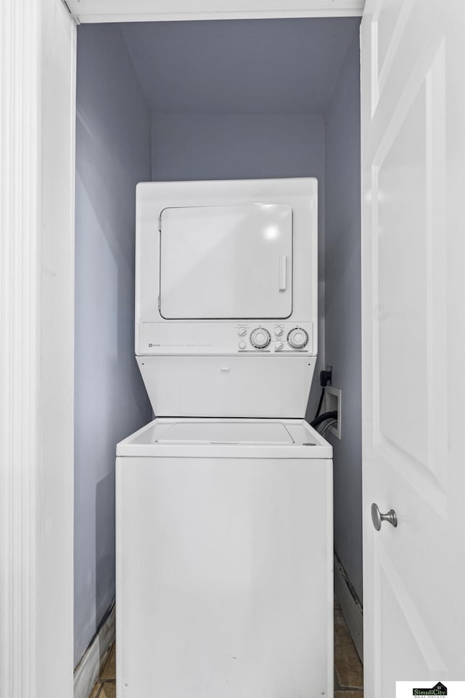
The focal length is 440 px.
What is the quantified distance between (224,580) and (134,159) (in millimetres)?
1870

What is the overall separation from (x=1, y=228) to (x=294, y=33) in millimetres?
1708

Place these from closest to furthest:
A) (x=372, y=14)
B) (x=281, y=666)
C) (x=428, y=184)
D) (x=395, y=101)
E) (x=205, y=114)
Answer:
(x=428, y=184), (x=395, y=101), (x=372, y=14), (x=281, y=666), (x=205, y=114)

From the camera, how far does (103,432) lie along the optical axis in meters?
1.63

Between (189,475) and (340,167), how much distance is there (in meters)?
1.60

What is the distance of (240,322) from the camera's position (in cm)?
178

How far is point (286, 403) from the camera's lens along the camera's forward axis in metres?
1.85

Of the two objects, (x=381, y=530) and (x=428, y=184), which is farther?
(x=381, y=530)

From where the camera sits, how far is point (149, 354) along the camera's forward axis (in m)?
1.79

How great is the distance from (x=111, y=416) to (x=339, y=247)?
133 cm

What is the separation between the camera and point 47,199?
2.90 feet

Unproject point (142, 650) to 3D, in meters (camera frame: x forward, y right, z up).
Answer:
(1.34, -0.27, -0.92)

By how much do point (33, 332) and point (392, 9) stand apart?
85cm

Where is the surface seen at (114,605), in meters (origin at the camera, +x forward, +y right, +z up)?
(1.76, -0.47, -1.02)

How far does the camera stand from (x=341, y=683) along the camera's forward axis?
1.50 m

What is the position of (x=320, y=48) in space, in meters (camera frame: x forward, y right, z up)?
(1.99, 0.40, 1.36)

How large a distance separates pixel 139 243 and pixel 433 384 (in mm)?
1465

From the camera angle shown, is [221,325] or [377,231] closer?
[377,231]

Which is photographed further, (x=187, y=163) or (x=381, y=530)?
(x=187, y=163)

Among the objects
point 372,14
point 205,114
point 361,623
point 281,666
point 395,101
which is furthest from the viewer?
point 205,114

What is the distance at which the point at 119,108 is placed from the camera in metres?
1.89

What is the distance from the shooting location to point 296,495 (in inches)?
53.0

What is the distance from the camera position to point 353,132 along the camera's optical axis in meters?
1.86
